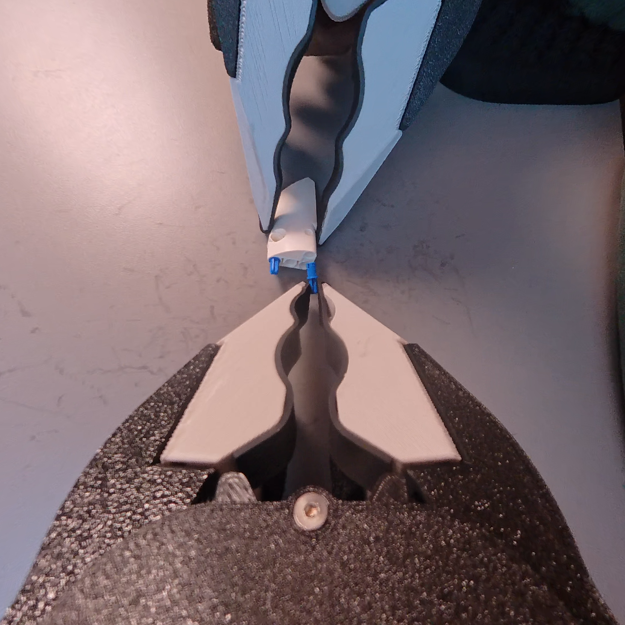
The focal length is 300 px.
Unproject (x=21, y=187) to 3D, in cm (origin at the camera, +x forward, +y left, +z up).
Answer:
(15.5, 14.3, 6.1)

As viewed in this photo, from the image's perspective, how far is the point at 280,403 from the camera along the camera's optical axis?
0.08 m

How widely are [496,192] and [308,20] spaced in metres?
0.15

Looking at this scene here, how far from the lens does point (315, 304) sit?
0.14 meters

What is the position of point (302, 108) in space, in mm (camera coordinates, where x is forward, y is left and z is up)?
(194, 5, 127)

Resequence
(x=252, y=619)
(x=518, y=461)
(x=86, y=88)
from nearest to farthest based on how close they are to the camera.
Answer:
1. (x=252, y=619)
2. (x=518, y=461)
3. (x=86, y=88)

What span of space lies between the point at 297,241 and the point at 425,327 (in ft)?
0.28

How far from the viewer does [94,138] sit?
6.61 inches

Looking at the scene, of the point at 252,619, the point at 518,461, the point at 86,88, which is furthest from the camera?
the point at 86,88

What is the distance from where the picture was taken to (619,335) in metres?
0.18

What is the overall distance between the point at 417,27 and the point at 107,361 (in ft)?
0.61

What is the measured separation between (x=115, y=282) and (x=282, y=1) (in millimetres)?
134

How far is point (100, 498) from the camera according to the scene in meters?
0.06

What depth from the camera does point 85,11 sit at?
187 millimetres

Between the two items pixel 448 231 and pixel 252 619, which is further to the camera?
pixel 448 231

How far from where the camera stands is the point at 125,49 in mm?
185

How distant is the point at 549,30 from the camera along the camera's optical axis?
8.34 inches

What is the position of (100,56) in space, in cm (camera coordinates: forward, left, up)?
(18.1, 12.1, 14.6)

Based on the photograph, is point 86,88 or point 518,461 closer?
point 518,461

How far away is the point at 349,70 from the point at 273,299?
0.553 ft

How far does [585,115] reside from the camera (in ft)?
0.76

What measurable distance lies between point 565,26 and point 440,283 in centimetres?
21.6
